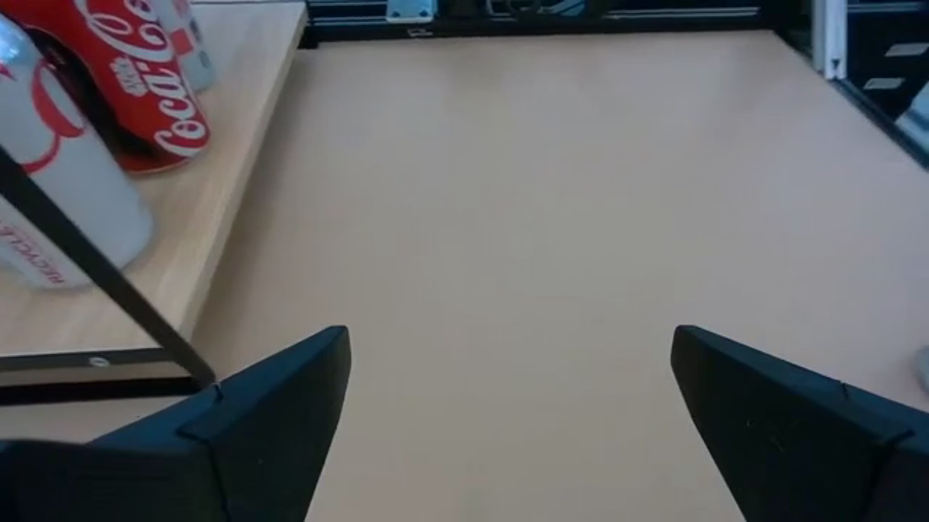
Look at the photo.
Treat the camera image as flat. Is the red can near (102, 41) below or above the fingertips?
Above.
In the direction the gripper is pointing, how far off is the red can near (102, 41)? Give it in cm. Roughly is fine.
Approximately 15 cm.
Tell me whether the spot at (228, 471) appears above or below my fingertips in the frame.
Below.
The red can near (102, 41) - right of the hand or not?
No.
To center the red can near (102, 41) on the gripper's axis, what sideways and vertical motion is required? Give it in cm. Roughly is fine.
19 cm to the left / 8 cm up.
